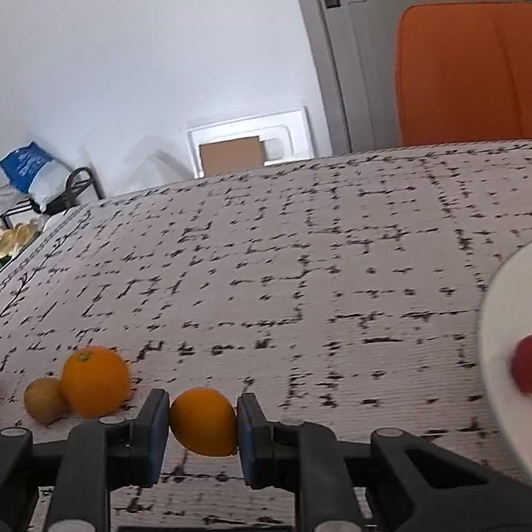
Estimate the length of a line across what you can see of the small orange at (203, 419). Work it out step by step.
Actual size ≈ 2.0 cm
Edge pixels: (203, 388), (203, 455)
Size in the image = 455 - 388 = 67 px
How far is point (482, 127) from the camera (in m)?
0.565
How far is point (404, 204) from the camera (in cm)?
33.1
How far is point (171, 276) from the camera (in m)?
0.336
